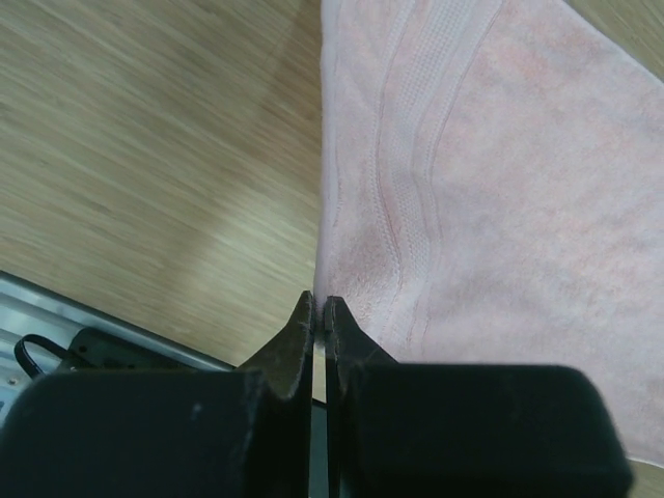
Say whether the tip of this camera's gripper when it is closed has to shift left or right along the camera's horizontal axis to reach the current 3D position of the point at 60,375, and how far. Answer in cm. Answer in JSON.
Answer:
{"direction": "left", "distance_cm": 1.9}

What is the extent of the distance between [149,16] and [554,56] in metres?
0.303

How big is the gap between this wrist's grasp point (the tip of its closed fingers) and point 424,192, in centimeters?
18.0

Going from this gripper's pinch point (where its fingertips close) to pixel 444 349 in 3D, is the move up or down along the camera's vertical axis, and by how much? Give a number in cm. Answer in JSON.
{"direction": "down", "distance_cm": 6.4}

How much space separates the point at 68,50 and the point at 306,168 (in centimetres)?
17.9

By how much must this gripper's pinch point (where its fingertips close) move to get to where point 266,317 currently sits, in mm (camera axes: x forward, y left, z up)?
(211, 56, -41)

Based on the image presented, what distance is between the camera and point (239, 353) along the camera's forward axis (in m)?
0.366

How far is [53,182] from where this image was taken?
29.3cm

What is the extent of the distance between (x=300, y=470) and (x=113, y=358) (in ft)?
1.077

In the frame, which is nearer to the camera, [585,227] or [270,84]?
[270,84]

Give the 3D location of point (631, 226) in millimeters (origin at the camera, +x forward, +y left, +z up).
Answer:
(379, -281, 23)

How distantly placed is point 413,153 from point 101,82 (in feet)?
0.735

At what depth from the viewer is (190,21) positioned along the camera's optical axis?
279mm

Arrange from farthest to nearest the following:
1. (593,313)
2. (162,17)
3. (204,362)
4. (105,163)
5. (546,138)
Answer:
1. (593,313)
2. (204,362)
3. (546,138)
4. (105,163)
5. (162,17)

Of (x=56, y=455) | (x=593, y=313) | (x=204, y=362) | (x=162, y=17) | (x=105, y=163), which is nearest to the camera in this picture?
(x=56, y=455)

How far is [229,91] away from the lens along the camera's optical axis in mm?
297

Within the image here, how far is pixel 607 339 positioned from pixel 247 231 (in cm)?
37.3

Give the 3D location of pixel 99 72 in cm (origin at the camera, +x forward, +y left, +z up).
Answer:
(27.7, 16.1, 12.3)

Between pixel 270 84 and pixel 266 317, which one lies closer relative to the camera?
pixel 270 84

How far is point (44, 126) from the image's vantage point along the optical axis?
281mm

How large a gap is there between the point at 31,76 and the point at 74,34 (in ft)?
0.132

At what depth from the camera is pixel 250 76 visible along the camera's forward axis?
0.975ft

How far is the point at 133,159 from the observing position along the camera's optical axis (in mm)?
299

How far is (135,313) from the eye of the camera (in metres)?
0.336

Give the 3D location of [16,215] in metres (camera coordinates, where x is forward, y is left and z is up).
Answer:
(0.295, 0.232, 0.026)

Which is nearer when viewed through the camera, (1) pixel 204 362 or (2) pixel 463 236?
(2) pixel 463 236

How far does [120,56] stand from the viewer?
0.908 ft
